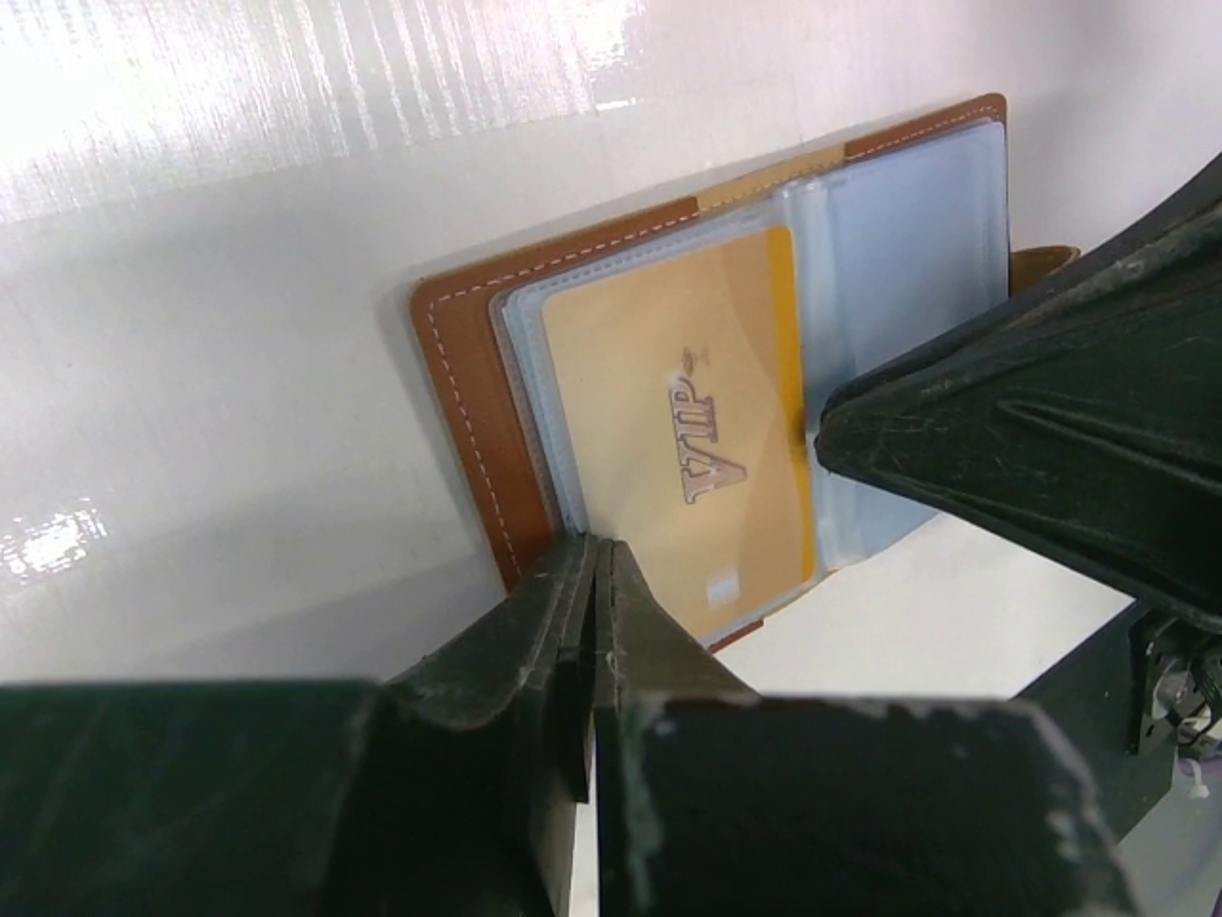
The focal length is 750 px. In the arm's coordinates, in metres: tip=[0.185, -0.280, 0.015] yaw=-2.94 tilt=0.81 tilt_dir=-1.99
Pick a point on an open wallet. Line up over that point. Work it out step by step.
Open wallet: pixel (461, 402)
Spot straight below the gripper: (581, 532)
Gap right in the picture ≈ -0.026 m
Gap up in the picture ≈ 0.030 m
Picture right, in the arm's axes = (cos(yaw), sin(yaw)) = (cos(-2.94), sin(-2.94)) = (-0.980, -0.200)
Picture up, in the arm's axes = (-sin(yaw), cos(yaw)) = (0.200, -0.980)
Move = gap right · picture right + gap up · picture up = -0.026 · (-0.980, -0.200) + 0.030 · (0.200, -0.980) = (0.031, -0.024) m
New position = tip + move = (0.185, -0.280) + (0.031, -0.024) = (0.216, -0.304) m
Distance to move = √(0.031² + (-0.024)²) = 0.039 m
Already lined up (within 0.02 m)? 0.039 ≥ 0.02, so no
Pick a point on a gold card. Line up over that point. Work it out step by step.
Gold card: pixel (669, 440)
Spot straight below the gripper: (581, 532)
Gap right in the picture ≈ 0.016 m
Gap up in the picture ≈ 0.019 m
Picture right, in the arm's axes = (cos(yaw), sin(yaw)) = (cos(-2.94), sin(-2.94)) = (-0.980, -0.200)
Picture up, in the arm's axes = (-sin(yaw), cos(yaw)) = (0.200, -0.980)
Move = gap right · picture right + gap up · picture up = 0.016 · (-0.980, -0.200) + 0.019 · (0.200, -0.980) = (-0.012, -0.022) m
New position = tip + move = (0.185, -0.280) + (-0.012, -0.022) = (0.173, -0.302) m
Distance to move = √((-0.012)² + (-0.022)²) = 0.025 m
Already lined up (within 0.02 m)? 0.025 ≥ 0.02, so no
